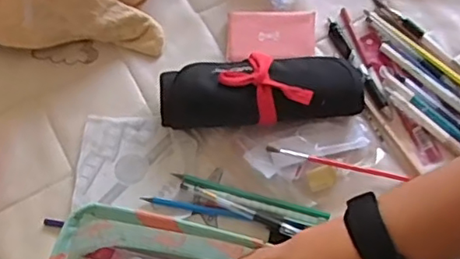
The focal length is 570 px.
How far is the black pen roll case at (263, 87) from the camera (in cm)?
61.7
